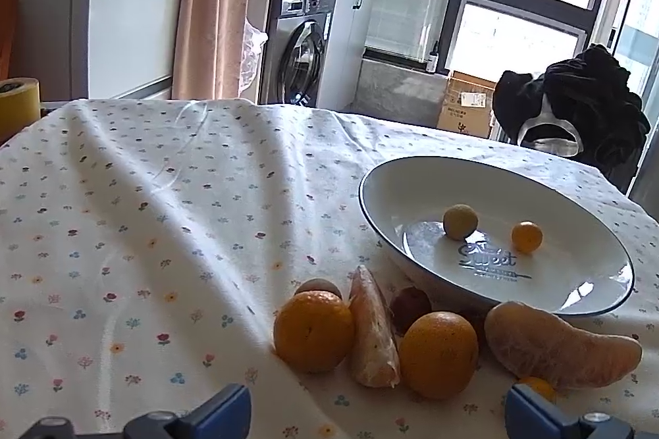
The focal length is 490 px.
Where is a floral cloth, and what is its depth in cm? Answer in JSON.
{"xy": [106, 274], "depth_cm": 25.8}
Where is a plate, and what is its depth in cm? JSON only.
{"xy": [581, 271], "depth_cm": 34.7}
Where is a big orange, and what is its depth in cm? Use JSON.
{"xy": [314, 330], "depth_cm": 22.2}
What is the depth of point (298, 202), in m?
0.363
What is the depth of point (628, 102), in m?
1.142
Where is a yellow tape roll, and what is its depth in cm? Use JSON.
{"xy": [7, 104], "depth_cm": 36.8}
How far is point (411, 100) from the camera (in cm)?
282.8
